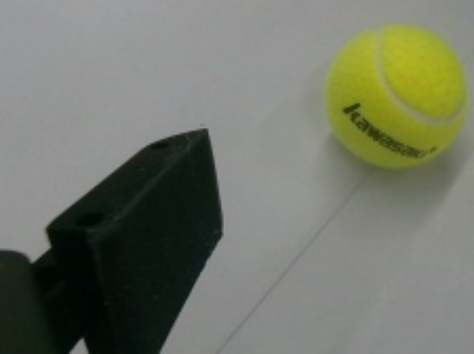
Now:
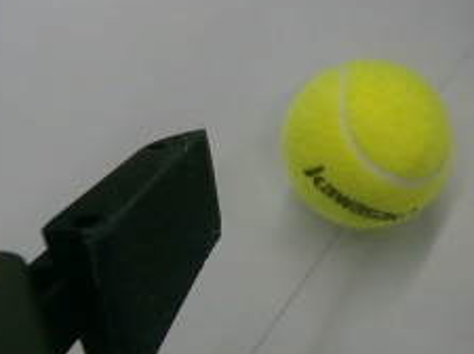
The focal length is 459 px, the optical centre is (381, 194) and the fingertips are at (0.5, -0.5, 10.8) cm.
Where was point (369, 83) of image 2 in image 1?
[400, 37]
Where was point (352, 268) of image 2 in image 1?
[376, 206]
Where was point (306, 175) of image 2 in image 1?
[345, 113]
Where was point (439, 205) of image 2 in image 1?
[455, 158]
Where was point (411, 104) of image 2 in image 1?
[435, 55]
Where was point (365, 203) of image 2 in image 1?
[393, 136]
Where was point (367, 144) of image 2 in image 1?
[398, 84]
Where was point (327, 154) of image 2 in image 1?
[364, 93]
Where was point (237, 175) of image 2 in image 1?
[280, 128]
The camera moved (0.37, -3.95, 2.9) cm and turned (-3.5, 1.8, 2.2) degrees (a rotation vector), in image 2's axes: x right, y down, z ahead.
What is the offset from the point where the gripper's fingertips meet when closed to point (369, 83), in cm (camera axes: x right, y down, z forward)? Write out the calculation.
Match in image 1: (400, 37)
Lens distortion: small
With the camera's turn undone = (400, 37) rotated by (3.5, -1.8, -2.2) degrees = (379, 5)
Shift in y = 5 - 83 = -78 px
Pixels from centre = 5 - 194 = -189 px
Depth = (focal length × move down - pixels from centre × move ahead) / shift = (459 × (-3.95) - (-189) × 2.9) / (-78) = (-1813.05 - (-548.1)) / (-78) = -1264.95 / (-78) = 16.2 cm
Right of the camera = (x - centre x) × depth / focal length = (369 - 381) × 16.2 / 459 = -0.4 cm
Down from the camera = (y - centre y) × depth / focal length = (83 - 194) × 16.2 / 459 = -3.9 cm
From the fingertips = (right, down, depth) - fingertips = (-0.4, -3.9, 16.2) - (0.5, -0.5, 10.8) = (-0.9, -3.4, 5.4) cm
If I closed now, would that point be between the fingertips? no
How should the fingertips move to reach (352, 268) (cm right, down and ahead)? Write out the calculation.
Match in image 1: (376, 206)
Lens distortion: small
With the camera's turn undone = (376, 206) rotated by (3.5, -1.8, -2.2) degrees = (361, 178)
Shift in y = 178 - 268 = -90 px
Pixels from centre = 178 - 194 = -16 px
Depth = (focal length × move down - pixels from centre × move ahead) / shift = (459 × (-3.95) - (-16) × 2.9) / (-90) = (-1813.05 - (-46.4)) / (-90) = -1766.65 / (-90) = 19.6 cm
Right of the camera = (x - centre x) × depth / focal length = (352 - 381) × 19.6 / 459 = -1.2 cm
Down from the camera = (y - centre y) × depth / focal length = (268 - 194) × 19.6 / 459 = 3.2 cm
From the fingertips = (right, down, depth) - fingertips = (-1.2, 3.2, 19.6) - (0.5, -0.5, 10.8) = (-1.7, 3.7, 8.8) cm
If I closed now, would that point be between the fingertips? no
